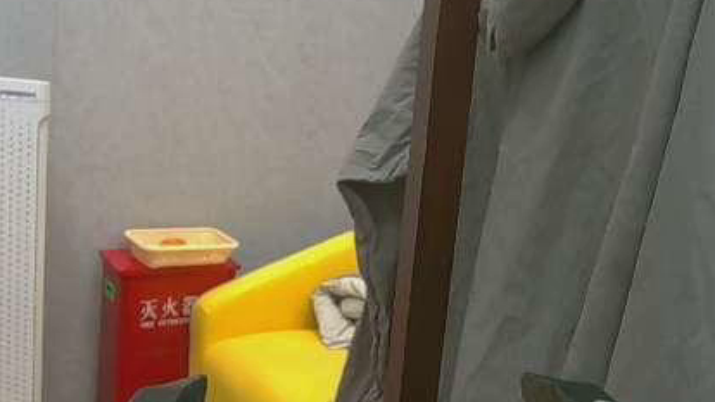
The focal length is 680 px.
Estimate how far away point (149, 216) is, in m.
2.028
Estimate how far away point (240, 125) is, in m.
2.128
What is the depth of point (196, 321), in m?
1.953
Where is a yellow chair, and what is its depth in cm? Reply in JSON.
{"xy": [268, 370], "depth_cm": 175.0}
